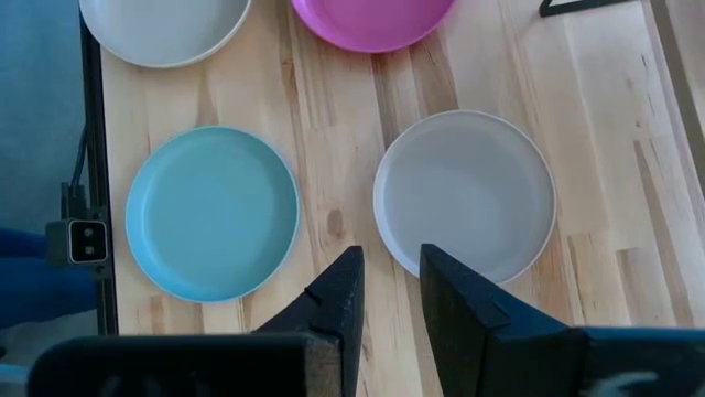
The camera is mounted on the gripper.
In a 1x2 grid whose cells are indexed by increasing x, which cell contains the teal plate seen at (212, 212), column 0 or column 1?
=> Column 0
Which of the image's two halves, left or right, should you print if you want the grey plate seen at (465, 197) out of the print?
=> Left
